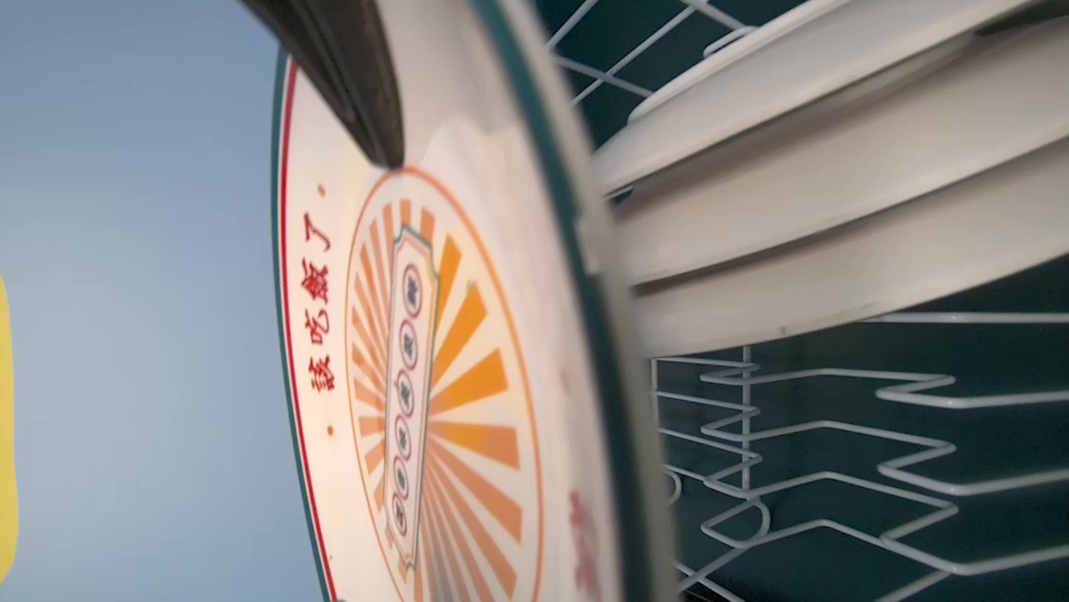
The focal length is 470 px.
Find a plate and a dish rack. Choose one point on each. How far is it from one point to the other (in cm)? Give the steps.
Plate: at (993, 225), depth ≈ 8.7 cm
Dish rack: at (922, 470), depth ≈ 22.2 cm
Offset in the image plane ≈ 13.6 cm
Depth offset = 22.2 - 8.7 = 13.5 cm
Distance = sqrt(offset in the image plane^2 + depth offset^2) = sqrt(13.6^2 + 13.5^2) = 19.2 cm
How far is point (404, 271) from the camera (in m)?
0.12
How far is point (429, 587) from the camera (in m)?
0.12
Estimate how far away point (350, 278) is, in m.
0.15
